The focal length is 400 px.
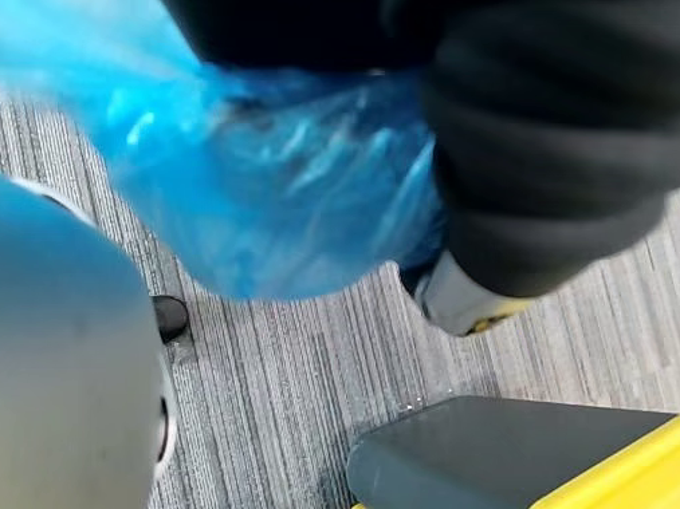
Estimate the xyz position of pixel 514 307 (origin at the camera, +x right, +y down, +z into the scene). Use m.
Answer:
(0.039, 0.012, 0.086)

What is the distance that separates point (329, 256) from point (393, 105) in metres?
0.033

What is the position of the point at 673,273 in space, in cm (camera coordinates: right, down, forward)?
(87.2, 4.9, 98.3)

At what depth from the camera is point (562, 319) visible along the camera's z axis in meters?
0.817

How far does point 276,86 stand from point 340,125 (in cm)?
1.4

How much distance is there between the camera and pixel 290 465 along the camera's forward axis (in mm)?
583

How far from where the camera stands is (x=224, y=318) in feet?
1.954

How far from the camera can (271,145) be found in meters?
0.078

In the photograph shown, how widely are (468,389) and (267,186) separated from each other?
0.721 meters

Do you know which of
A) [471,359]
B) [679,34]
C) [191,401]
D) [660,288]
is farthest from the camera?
[660,288]

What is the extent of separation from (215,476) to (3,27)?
1.913ft

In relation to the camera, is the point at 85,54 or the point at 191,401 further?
the point at 191,401

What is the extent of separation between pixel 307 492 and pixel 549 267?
62.9cm

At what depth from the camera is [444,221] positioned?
3.16 inches

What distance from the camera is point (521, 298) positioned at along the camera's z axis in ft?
0.262

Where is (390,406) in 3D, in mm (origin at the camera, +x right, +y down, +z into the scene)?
(86, 252, 648)

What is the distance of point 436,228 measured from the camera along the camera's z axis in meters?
0.083

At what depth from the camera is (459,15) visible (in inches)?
2.08

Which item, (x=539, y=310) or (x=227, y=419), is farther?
(x=539, y=310)

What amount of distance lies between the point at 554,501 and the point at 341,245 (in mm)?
271

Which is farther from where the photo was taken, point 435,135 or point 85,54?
point 85,54

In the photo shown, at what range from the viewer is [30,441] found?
137 mm

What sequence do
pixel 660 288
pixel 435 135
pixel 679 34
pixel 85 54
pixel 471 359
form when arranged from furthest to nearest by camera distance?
1. pixel 660 288
2. pixel 471 359
3. pixel 85 54
4. pixel 435 135
5. pixel 679 34
